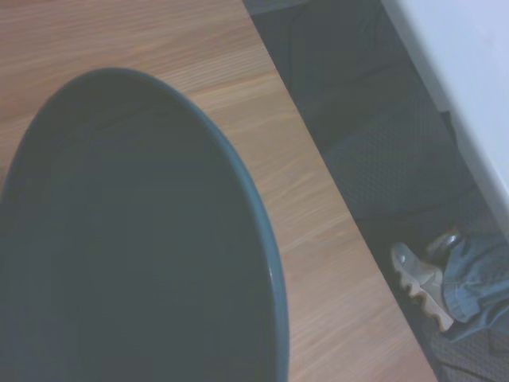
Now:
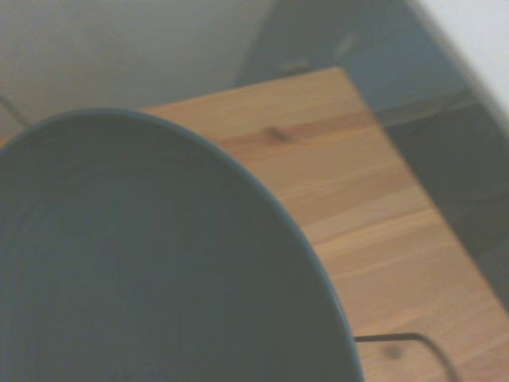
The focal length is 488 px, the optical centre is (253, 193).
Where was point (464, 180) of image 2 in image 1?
[355, 72]
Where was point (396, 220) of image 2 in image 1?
[261, 92]
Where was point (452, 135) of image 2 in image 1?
[346, 24]
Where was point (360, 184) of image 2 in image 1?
[219, 46]
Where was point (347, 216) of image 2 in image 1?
[201, 85]
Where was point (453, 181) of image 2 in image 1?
[345, 73]
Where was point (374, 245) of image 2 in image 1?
[233, 122]
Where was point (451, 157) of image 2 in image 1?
[344, 48]
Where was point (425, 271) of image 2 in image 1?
[291, 152]
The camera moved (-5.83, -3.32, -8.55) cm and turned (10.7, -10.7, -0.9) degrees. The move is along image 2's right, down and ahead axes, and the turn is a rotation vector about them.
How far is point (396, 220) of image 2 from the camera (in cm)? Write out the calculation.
Same point in image 1: (261, 92)
Lens distortion: small
Without the rotation = (261, 92) rotated by (-10.7, 10.7, 0.9) degrees = (354, 185)
Parallax in x = 354 - 396 = -42 px
Pixels from centre = 354 - 253 = 101 px
Depth = (focal length * move right - pixels from centre * move ahead) / parallax = (488 * (-5.83) - 101 * (-8.55)) / (-42) = (-2845.04 - (-863.55)) / (-42) = -1981.49 / (-42) = 47.2 cm
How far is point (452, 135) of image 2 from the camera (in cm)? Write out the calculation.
Same point in image 1: (346, 24)
Lens distortion: small
Without the rotation = (346, 24) rotated by (-10.7, 10.7, 0.9) degrees = (441, 117)
Parallax in y = 117 - 135 = -18 px
Pixels from centre = 117 - 193 = -76 px
Depth = (focal length * move down - pixels from centre * move ahead) / parallax = (488 * (-3.32) - (-76) * (-8.55)) / (-18) = (-1620.16 - 649.8) / (-18) = -2269.96 / (-18) = 126.1 cm
